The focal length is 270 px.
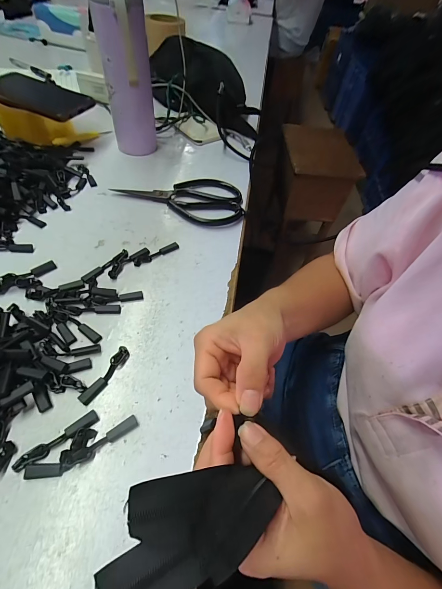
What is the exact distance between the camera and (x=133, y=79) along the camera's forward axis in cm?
32.4

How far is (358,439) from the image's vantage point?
24.1cm

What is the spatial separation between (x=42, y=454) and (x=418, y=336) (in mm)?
297

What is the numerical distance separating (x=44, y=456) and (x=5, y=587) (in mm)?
68

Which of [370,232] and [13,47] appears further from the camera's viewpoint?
[13,47]

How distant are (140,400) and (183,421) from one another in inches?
1.63

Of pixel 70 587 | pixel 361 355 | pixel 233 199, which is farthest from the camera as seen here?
pixel 233 199

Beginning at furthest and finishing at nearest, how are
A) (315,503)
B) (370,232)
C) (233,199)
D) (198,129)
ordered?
(198,129), (233,199), (370,232), (315,503)

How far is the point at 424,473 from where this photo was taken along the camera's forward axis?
19.2 centimetres

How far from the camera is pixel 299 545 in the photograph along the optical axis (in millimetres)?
142

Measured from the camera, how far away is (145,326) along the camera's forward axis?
273mm

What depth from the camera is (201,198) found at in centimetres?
39.2

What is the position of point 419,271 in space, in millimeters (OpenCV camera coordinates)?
(160, -19, 220)

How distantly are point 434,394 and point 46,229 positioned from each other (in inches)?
16.64

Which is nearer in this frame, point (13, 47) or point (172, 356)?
point (172, 356)

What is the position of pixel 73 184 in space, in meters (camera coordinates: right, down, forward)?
(-0.208, -0.156, 0.386)

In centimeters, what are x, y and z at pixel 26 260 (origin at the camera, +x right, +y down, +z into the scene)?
(-21.7, -3.8, 30.5)

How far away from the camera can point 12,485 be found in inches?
7.50

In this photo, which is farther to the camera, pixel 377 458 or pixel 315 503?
pixel 377 458

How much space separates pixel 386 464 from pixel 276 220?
4.266 ft

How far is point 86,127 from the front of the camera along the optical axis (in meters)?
0.46

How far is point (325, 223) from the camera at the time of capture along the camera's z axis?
113.8cm

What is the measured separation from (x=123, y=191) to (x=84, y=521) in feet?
1.19
